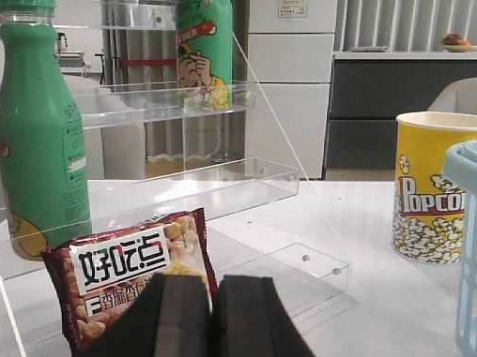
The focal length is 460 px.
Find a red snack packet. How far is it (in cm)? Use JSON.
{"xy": [100, 271], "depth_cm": 34.8}
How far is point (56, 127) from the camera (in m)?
0.35
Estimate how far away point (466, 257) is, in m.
0.38
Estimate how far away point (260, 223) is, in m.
0.72
